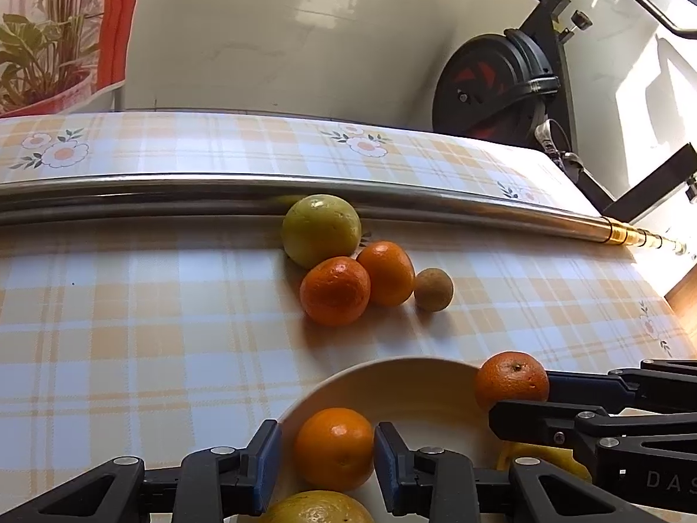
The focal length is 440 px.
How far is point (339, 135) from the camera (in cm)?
38.6
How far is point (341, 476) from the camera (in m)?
0.17
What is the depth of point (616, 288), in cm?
36.8
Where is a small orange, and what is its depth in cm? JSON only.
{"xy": [390, 270], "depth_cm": 24.4}
